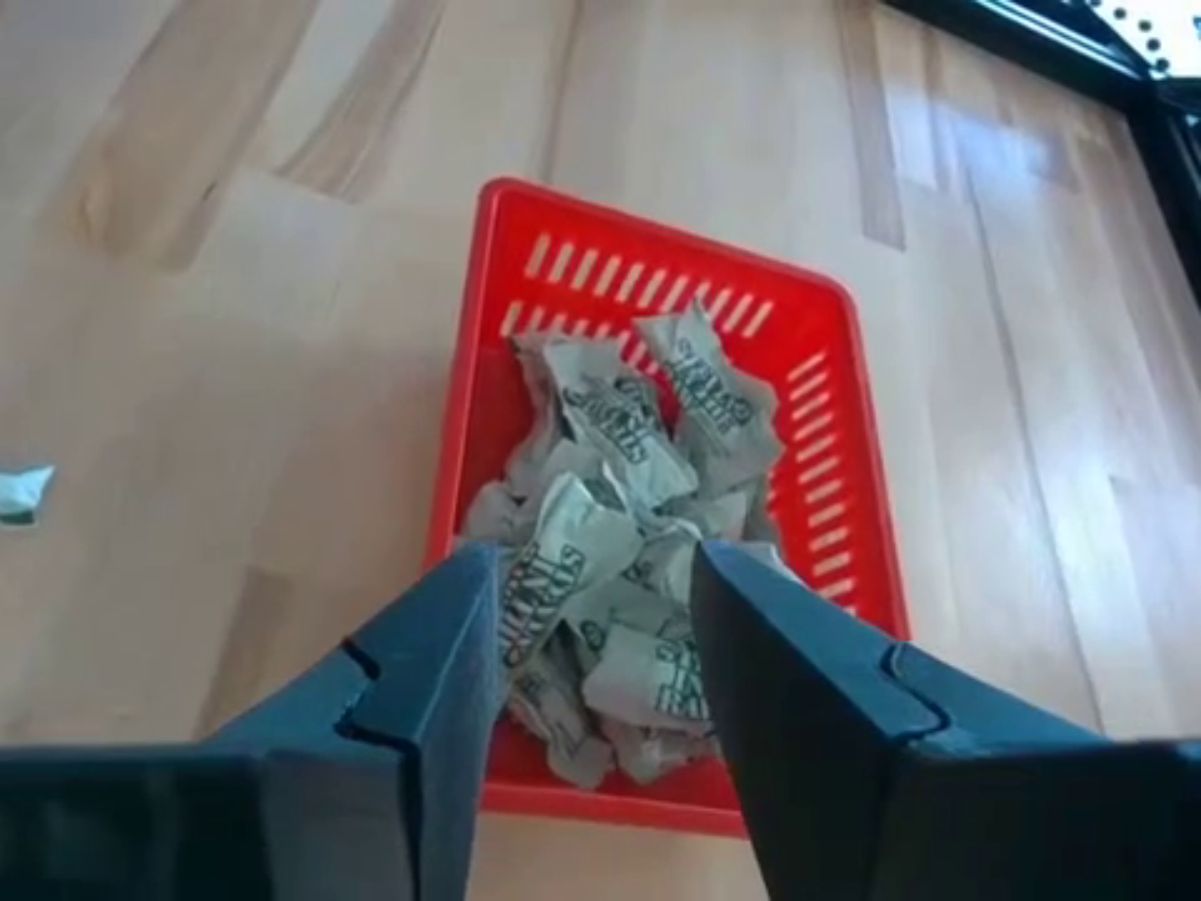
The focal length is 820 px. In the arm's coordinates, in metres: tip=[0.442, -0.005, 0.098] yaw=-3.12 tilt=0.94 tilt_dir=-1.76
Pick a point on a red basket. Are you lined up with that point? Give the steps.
Red basket: at (581, 266)
Going straight down, the gripper lands at: (457, 745)
Offset right in the picture ≈ 0.020 m
Offset up in the picture ≈ 0.122 m
Picture right, in the arm's axes = (cos(yaw), sin(yaw)) = (cos(-3.12), sin(-3.12)) = (-1.000, -0.022)
Picture up, in the arm's axes = (-sin(yaw), cos(yaw)) = (0.022, -1.000)
Move = offset right × picture right + offset up × picture up = 0.020 × (-1.000, -0.022) + 0.122 × (0.022, -1.000) = (-0.017, -0.122) m
New position = tip + move = (0.442, -0.005) + (-0.017, -0.122) = (0.425, -0.127) m
Distance to move = √((-0.017)² + (-0.122)²) = 0.123 m
Lined up (within 0.02 m)? 0.123 ≥ 0.02, so no
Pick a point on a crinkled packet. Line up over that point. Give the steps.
Crinkled packet: at (726, 436)
Going straight down, the gripper lands at: (457, 745)
Offset right in the picture ≈ 0.065 m
Offset up in the picture ≈ 0.080 m
Picture right, in the arm's axes = (cos(yaw), sin(yaw)) = (cos(-3.12), sin(-3.12)) = (-1.000, -0.022)
Picture up, in the arm's axes = (-sin(yaw), cos(yaw)) = (0.022, -1.000)
Move = offset right × picture right + offset up × picture up = 0.065 × (-1.000, -0.022) + 0.080 × (0.022, -1.000) = (-0.063, -0.081) m
New position = tip + move = (0.442, -0.005) + (-0.063, -0.081) = (0.379, -0.086) m
Distance to move = √((-0.063)² + (-0.081)²) = 0.103 m
Already lined up (within 0.02 m)? 0.103 ≥ 0.02, so no
